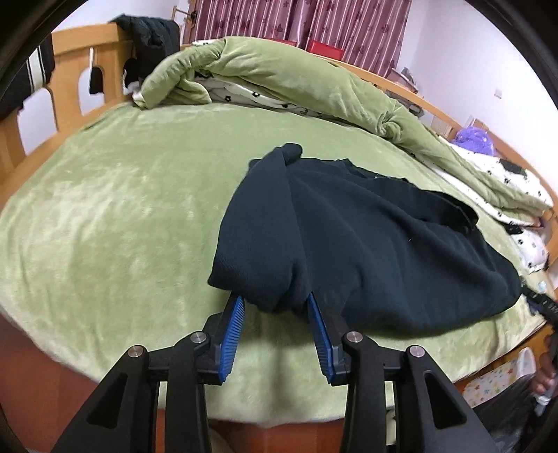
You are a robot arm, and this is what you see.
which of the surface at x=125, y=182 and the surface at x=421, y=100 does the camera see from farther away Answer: surface at x=421, y=100
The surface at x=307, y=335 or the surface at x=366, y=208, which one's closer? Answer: surface at x=307, y=335
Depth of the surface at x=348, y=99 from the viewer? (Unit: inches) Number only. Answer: 22
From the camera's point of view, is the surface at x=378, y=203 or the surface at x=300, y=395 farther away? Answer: surface at x=378, y=203
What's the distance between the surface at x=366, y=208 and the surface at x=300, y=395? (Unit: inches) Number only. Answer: 8
